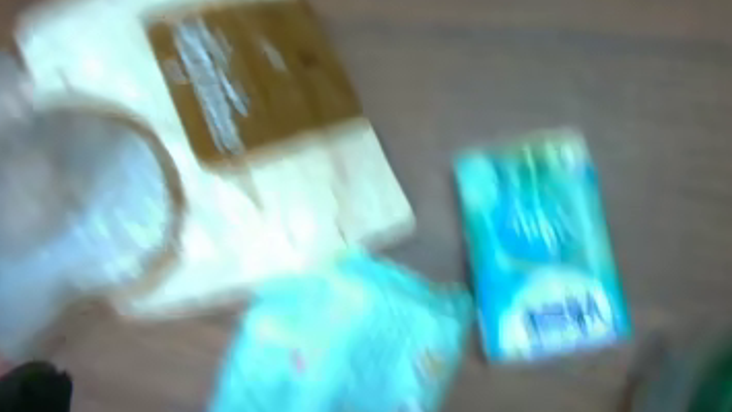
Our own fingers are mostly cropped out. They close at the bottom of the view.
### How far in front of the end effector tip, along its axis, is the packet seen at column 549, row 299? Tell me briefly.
Looks like 121 millimeters.

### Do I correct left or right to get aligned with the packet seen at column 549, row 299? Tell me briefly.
Right!

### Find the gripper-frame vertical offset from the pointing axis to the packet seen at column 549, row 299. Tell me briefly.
Go 72 millimeters down.

